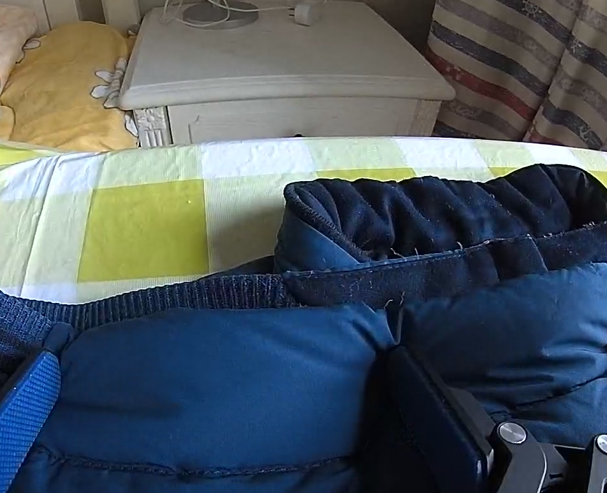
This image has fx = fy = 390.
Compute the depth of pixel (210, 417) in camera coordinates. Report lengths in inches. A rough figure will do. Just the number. 4
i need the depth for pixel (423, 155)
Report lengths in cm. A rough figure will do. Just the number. 22
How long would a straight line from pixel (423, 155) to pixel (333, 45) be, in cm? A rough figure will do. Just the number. 49
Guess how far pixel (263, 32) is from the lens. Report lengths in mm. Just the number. 623
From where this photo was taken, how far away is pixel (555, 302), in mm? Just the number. 118
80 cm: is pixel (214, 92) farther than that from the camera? No.
